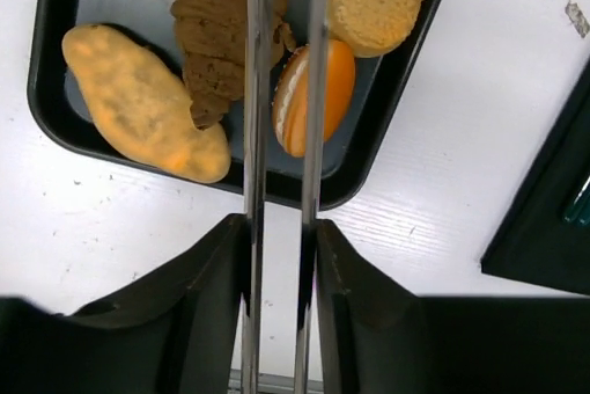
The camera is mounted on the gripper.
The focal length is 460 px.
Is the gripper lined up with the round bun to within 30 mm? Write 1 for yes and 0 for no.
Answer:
0
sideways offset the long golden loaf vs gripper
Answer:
Left 90 mm.
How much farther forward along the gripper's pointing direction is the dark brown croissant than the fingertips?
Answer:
140 mm.
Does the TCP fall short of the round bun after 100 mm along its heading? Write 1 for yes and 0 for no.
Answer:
1
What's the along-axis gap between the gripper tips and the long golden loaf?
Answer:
132 mm.
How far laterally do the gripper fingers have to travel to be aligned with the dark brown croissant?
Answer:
Left 41 mm.
